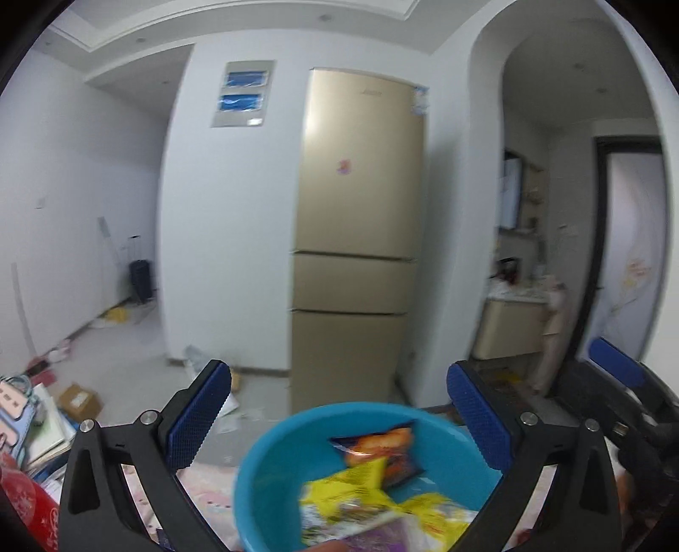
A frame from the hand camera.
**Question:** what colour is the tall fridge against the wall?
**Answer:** gold

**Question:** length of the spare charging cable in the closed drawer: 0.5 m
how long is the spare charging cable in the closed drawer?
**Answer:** 0.5 m

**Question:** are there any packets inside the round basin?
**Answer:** yes, there are

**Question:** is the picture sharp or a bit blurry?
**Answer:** it's a bit soft and blurry overall.

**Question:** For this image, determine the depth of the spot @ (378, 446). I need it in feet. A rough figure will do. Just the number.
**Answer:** 1

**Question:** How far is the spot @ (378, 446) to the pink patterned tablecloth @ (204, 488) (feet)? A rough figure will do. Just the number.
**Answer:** 1

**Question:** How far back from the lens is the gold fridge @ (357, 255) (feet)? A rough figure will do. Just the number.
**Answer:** 3

